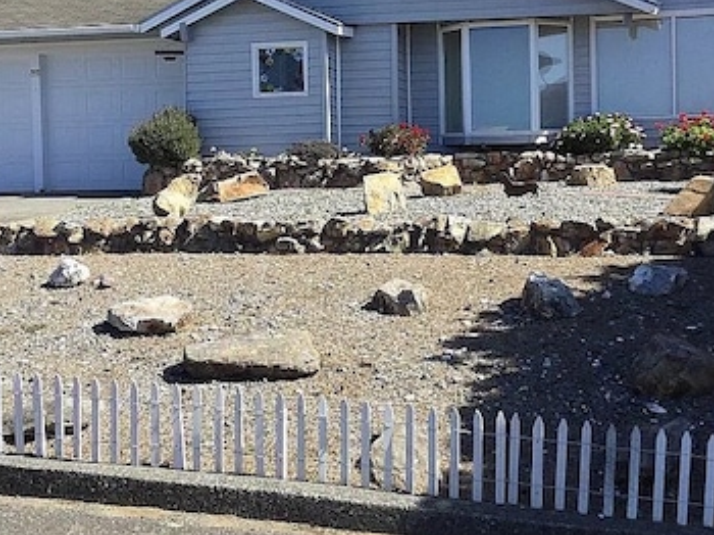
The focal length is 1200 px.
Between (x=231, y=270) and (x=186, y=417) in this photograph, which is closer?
(x=186, y=417)

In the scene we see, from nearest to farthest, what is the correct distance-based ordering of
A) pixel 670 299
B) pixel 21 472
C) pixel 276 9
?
1. pixel 21 472
2. pixel 670 299
3. pixel 276 9

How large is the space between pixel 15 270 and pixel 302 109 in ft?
27.4

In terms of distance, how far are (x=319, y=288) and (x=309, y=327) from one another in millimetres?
901

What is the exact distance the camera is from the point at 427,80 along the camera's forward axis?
1818 centimetres

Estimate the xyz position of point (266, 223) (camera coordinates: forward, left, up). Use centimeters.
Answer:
(1022, 77, 37)

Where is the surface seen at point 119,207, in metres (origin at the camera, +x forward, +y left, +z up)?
(13.63, 2.69, 0.68)

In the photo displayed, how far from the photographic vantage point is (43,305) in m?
8.80

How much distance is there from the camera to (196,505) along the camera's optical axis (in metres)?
5.65

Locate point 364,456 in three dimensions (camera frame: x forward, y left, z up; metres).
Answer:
(5.57, -0.03, -0.86)

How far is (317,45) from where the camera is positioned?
17665 mm

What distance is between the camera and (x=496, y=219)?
33.0ft

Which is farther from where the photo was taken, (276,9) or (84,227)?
(276,9)

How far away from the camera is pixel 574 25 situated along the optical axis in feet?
57.4

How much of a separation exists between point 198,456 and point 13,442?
1.17 m

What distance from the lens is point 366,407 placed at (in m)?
5.37

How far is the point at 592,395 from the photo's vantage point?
251 inches

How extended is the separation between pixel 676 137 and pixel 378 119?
5.06 metres

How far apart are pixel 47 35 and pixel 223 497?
15.0 metres

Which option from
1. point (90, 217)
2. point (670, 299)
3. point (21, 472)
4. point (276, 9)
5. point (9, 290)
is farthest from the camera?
point (276, 9)

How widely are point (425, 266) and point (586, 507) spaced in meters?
3.93

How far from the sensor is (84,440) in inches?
247

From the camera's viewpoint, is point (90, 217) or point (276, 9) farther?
point (276, 9)
